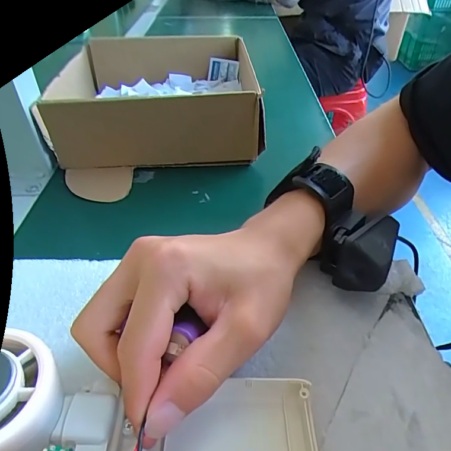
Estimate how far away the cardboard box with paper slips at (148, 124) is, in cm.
43.3
